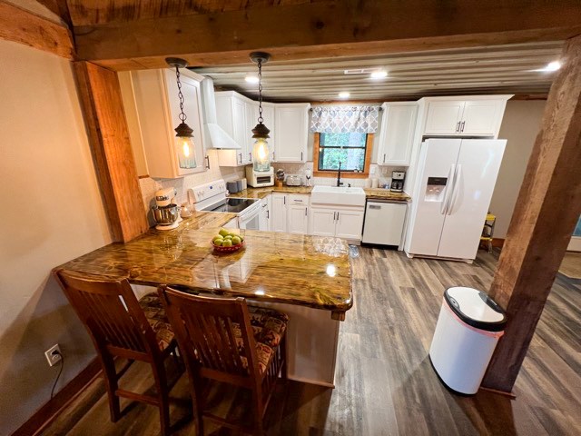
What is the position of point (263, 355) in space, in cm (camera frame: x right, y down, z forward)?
(-14, 70, 113)

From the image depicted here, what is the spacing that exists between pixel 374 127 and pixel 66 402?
444cm

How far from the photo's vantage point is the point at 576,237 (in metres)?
3.54

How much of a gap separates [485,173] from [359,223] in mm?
1719

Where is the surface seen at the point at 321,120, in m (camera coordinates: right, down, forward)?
(0.53, -1.65, 3.75)

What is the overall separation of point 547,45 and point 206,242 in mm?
2982

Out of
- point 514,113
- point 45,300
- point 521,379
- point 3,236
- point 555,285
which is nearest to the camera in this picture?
point 3,236

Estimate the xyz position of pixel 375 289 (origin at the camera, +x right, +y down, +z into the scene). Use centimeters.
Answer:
(101, 85, 264)

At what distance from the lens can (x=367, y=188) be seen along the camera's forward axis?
3.97 metres

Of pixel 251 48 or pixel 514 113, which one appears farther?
pixel 514 113

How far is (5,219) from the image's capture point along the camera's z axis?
1.11 meters

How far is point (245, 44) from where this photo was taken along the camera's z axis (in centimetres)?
116

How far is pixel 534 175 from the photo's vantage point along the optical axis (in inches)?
47.0

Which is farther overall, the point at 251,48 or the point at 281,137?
the point at 281,137

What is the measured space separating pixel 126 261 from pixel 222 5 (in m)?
1.58

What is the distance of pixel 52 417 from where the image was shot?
132cm

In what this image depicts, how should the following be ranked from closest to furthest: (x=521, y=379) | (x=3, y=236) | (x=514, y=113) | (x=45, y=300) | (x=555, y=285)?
1. (x=3, y=236)
2. (x=45, y=300)
3. (x=521, y=379)
4. (x=555, y=285)
5. (x=514, y=113)

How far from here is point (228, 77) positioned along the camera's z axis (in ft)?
8.36

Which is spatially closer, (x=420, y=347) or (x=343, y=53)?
(x=343, y=53)

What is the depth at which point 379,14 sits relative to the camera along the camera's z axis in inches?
40.6

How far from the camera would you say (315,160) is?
162 inches

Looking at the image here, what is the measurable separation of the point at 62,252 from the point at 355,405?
82.0 inches

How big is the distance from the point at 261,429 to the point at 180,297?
2.81 feet
